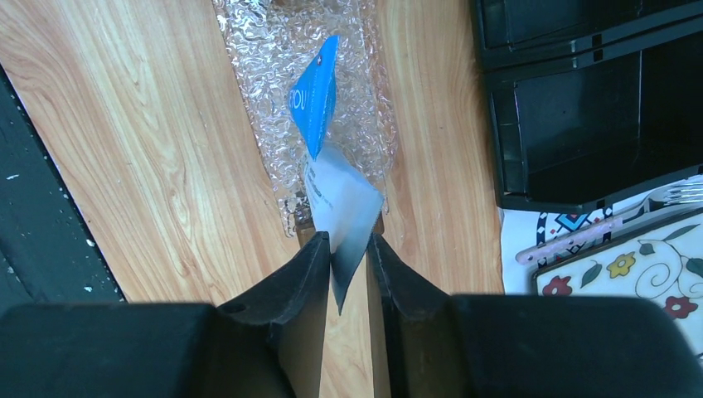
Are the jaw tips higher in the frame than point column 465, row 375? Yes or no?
yes
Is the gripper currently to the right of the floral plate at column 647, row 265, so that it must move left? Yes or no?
no
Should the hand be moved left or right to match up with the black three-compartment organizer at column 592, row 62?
right
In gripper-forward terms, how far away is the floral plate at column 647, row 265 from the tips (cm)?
11 cm
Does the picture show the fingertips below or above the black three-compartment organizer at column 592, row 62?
below
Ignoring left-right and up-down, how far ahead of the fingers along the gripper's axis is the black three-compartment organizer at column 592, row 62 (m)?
0.14 m
